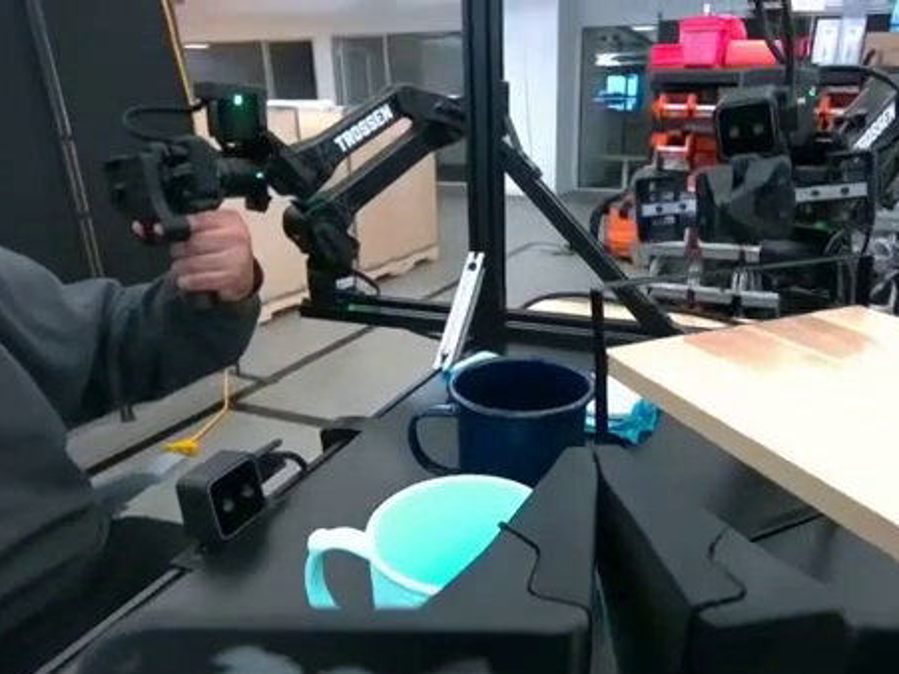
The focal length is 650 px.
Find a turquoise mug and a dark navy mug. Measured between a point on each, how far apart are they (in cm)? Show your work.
Turquoise mug: at (429, 531), depth ≈ 31.5 cm
Dark navy mug: at (521, 441), depth ≈ 40.1 cm
Difference in the image plane ≈ 5.5 cm
Depth difference = 40.1 - 31.5 = 8.6 cm
Distance = √(difference in the image plane² + depth difference²) = √(5.5² + 8.6²) = 10.2 cm
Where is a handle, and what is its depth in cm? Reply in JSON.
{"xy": [345, 539], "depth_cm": 29.0}
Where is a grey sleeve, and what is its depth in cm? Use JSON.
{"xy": [110, 341], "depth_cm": 71.5}
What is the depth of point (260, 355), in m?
3.041
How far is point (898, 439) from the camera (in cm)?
24.9
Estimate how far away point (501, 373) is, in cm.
47.6
